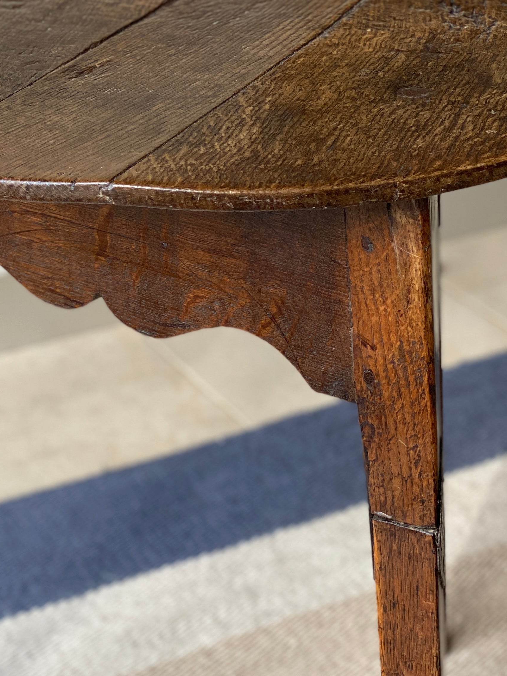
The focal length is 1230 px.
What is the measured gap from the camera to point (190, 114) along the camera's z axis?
68 centimetres

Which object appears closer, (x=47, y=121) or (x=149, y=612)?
(x=47, y=121)

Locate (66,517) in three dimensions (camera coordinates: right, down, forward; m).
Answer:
(-0.21, 0.20, 1.39)

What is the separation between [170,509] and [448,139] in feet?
2.79

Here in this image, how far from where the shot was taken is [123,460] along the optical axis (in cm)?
149

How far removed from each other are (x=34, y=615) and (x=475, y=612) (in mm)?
440

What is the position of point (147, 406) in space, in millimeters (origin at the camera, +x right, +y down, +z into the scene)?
(-138, 89, 1600)

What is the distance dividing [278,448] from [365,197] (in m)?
0.93

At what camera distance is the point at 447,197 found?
1948mm

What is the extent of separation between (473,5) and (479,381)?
0.86m

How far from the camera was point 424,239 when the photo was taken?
64 centimetres

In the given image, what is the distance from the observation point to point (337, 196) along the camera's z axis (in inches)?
23.2

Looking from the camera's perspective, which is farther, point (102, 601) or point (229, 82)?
point (102, 601)

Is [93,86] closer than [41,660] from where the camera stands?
Yes

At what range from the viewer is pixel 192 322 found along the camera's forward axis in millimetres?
723

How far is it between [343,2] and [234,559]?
0.67 metres

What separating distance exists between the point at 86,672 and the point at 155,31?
2.12 feet

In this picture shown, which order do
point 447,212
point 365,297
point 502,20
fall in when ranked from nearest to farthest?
point 365,297
point 502,20
point 447,212

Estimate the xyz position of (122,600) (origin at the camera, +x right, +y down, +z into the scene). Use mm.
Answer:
(-134, 267, 1266)

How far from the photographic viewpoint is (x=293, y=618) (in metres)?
1.24

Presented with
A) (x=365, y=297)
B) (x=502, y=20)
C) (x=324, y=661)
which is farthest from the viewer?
(x=324, y=661)

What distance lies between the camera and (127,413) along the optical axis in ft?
5.20

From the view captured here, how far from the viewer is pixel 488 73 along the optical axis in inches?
27.8
